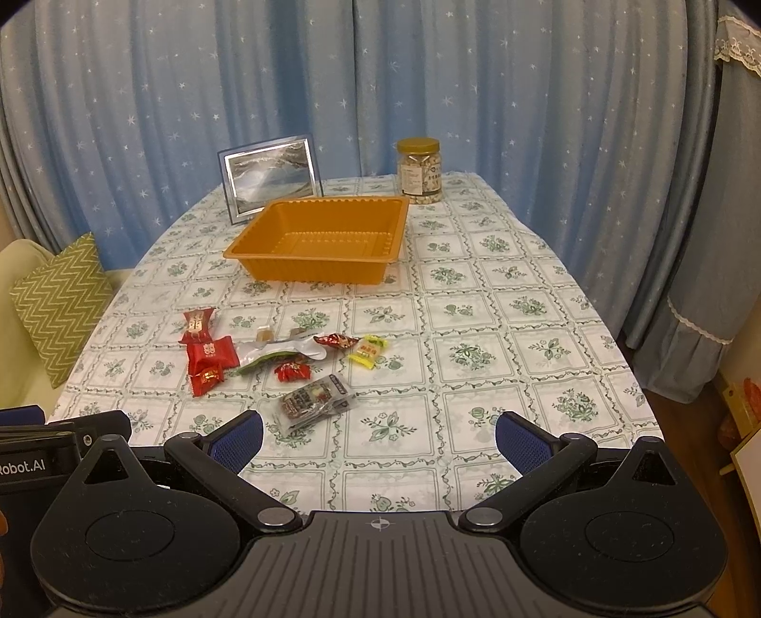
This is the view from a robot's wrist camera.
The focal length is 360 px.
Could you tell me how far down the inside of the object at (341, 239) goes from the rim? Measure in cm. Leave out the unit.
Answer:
6
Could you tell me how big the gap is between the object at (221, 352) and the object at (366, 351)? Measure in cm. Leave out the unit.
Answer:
14
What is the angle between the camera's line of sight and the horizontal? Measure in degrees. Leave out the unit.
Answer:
39
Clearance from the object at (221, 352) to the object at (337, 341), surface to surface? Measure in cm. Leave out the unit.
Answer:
10
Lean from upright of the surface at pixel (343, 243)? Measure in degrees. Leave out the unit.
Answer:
88
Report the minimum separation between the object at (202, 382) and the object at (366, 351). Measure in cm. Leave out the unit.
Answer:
15
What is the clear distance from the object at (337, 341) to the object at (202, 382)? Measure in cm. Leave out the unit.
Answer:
12
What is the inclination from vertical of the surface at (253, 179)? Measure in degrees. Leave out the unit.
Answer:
19
